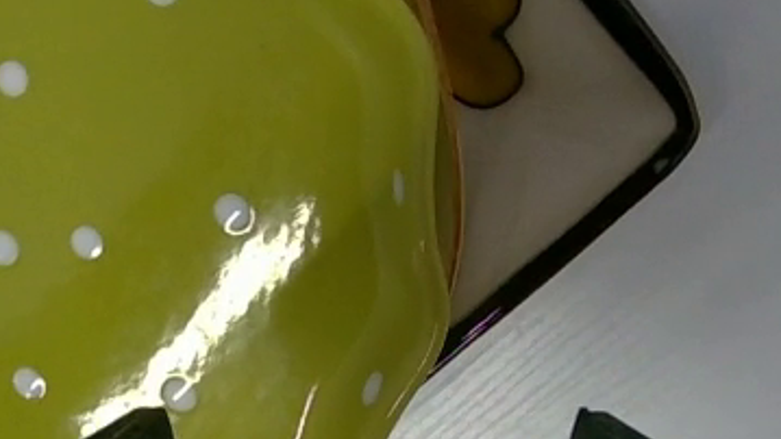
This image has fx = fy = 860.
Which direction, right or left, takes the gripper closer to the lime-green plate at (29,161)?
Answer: left
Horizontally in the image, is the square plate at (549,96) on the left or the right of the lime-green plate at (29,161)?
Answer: right
